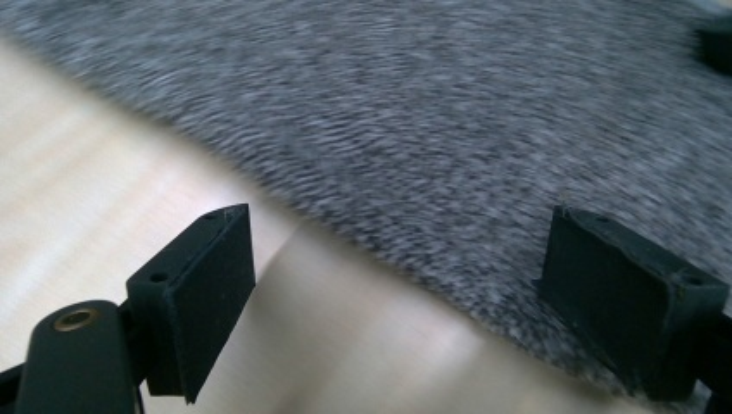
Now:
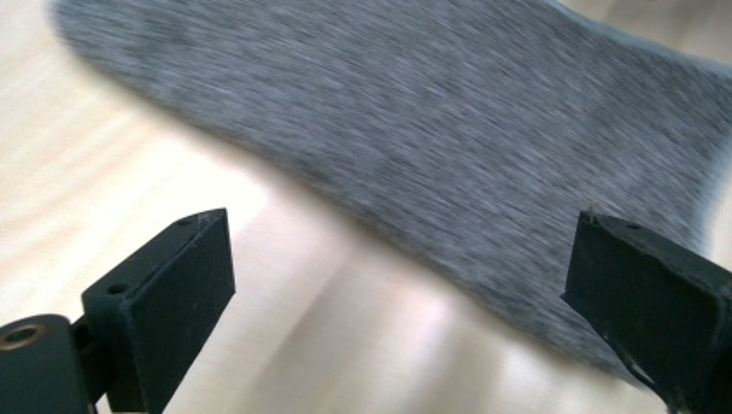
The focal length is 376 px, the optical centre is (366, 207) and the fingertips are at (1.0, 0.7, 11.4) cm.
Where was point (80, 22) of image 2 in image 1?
out of view
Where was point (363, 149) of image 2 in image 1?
[329, 141]
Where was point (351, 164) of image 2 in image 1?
[314, 162]
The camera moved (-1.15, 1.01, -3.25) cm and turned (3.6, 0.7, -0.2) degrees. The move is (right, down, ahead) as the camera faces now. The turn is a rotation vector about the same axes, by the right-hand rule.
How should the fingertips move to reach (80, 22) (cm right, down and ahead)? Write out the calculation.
Match in image 1: out of view, so can't triangulate
Estimated depth ≈ 18.1 cm
Right of the camera ≈ -13.9 cm
Down from the camera ≈ -9.0 cm
From the fingertips = (right, down, depth) − fingertips = (-13.9, -9.0, 18.1) − (1.0, 0.7, 11.4) = (-14.9, -9.7, 6.7) cm
If I closed now, would that point be between the fingertips? no
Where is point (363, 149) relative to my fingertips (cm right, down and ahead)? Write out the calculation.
Match in image 1: (329, 141)
Lens distortion: small
Corrected for the turn = (329, 141) rotated by (-3.6, -0.7, 0.2) degrees = (325, 165)
Parallax in x = 325 − 363 = -38 px
Pixels from centre = 325 − 366 = -41 px
Depth = (focal length × move right − pixels from centre × move ahead) ÷ parallax = (376 × (-1.15) − (-41) × (-3.25)) ÷ (-38) = (-432.4 − 133.25) ÷ (-38) = -565.65 ÷ (-38) = 14.9 cm
Right of the camera = (x − centre x) × depth ÷ focal length = (363 − 366) × 14.9 ÷ 376 = -0.1 cm
Down from the camera = (y − centre y) × depth ÷ focal length = (149 − 207) × 14.9 ÷ 376 = -2.3 cm
From the fingertips = (right, down, depth) − fingertips = (-0.1, -2.3, 14.9) − (1.0, 0.7, 11.4) = (-1.1, -3.0, 3.5) cm
If I closed now, would that point be between the fingertips? no
